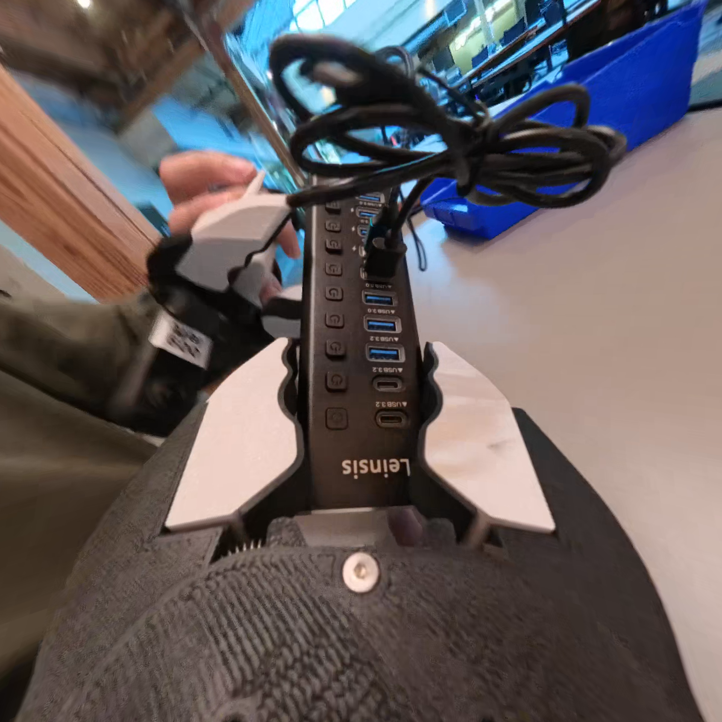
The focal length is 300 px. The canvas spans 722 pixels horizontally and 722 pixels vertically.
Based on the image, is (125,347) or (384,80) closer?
(384,80)

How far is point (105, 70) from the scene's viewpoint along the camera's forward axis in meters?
3.611

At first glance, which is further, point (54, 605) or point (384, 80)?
point (54, 605)

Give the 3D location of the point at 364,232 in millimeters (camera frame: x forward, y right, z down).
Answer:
(149, 2, -63)

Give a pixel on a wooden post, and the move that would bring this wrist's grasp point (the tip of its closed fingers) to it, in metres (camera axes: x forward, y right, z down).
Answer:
(47, 195), offset (0.498, -0.666, -0.343)

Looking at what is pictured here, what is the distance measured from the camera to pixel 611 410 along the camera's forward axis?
6.73 inches

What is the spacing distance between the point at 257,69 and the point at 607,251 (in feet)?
22.398

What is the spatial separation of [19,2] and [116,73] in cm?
111.2

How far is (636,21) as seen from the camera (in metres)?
2.431

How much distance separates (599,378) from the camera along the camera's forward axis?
18.9 cm

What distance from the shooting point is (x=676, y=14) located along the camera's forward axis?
0.329 metres

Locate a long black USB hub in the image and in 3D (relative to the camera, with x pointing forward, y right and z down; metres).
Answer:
(351, 449), at (0.107, -0.003, 0.031)

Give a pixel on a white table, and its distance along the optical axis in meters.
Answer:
[586,351], 0.208 meters

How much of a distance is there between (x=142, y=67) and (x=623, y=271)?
5.986 metres

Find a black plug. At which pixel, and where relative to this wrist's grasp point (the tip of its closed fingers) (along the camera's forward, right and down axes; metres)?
(384, 254), offset (-0.012, 0.010, -0.039)

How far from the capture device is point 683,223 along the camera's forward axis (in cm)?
24.5

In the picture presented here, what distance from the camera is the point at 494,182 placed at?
0.337 feet

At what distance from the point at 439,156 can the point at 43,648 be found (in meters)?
0.140

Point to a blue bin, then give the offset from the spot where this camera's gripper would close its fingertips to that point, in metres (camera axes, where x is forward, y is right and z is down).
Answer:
(629, 98), offset (0.201, 0.306, -0.292)

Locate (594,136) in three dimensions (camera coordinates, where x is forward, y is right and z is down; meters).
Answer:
(0.086, 0.067, -0.064)

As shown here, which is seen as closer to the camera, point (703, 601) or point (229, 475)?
point (229, 475)

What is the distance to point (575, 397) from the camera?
0.188 m
